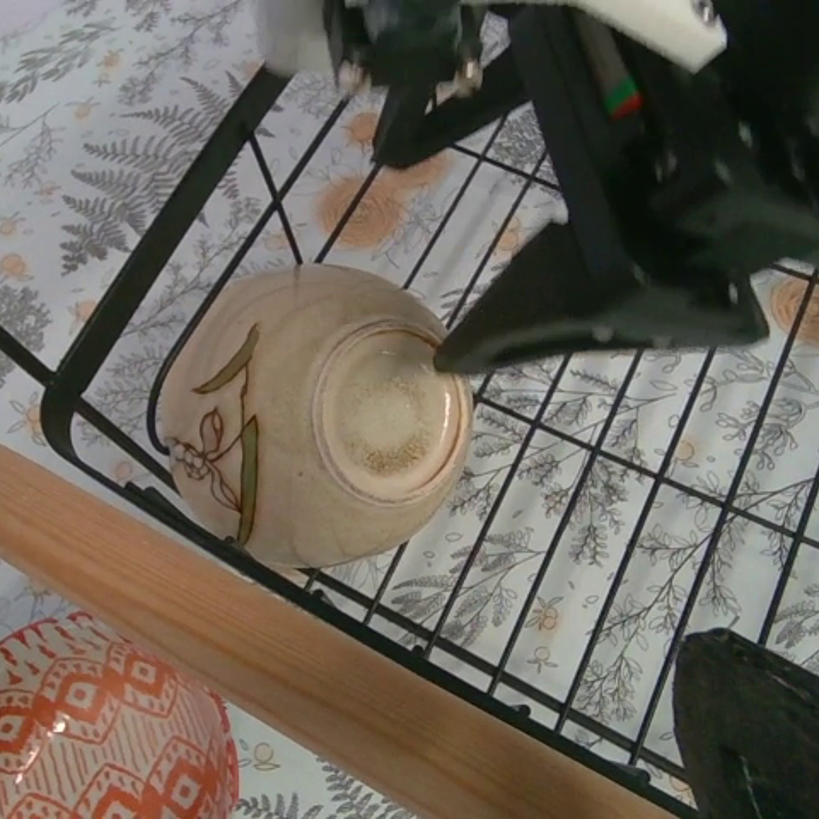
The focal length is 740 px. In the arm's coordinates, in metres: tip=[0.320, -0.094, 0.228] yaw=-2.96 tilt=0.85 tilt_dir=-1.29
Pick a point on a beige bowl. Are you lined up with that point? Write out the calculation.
Beige bowl: pixel (314, 417)
Where the gripper would land, going straight down: (390, 711)
Offset right in the picture ≈ -0.015 m
Offset up in the picture ≈ 0.082 m
Picture right, in the arm's axes = (cos(yaw), sin(yaw)) = (cos(-2.96), sin(-2.96)) = (-0.984, -0.181)
Picture up, in the arm's axes = (-sin(yaw), cos(yaw)) = (0.181, -0.984)
Move = offset right × picture right + offset up × picture up = -0.015 × (-0.984, -0.181) + 0.082 × (0.181, -0.984) = (0.030, -0.078) m
New position = tip + move = (0.320, -0.094) + (0.030, -0.078) = (0.350, -0.172) m
Distance to move = √(0.030² + (-0.078)²) = 0.084 m
Lined up (within 0.02 m)? 0.084 ≥ 0.02, so no
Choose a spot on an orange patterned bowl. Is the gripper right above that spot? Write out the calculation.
Orange patterned bowl: pixel (108, 746)
Where the gripper would land, going straight down: (390, 711)
Offset right in the picture ≈ -0.113 m
Offset up in the picture ≈ -0.013 m
Picture right, in the arm's axes = (cos(yaw), sin(yaw)) = (cos(-2.96), sin(-2.96)) = (-0.984, -0.181)
Picture up, in the arm's axes = (-sin(yaw), cos(yaw)) = (0.181, -0.984)
Move = offset right × picture right + offset up × picture up = -0.113 × (-0.984, -0.181) + (-0.013) × (0.181, -0.984) = (0.109, 0.033) m
New position = tip + move = (0.320, -0.094) + (0.109, 0.033) = (0.429, -0.061) m
Distance to move = √(0.109² + 0.033²) = 0.114 m
Lined up (within 0.02 m)? 0.114 ≥ 0.02, so no
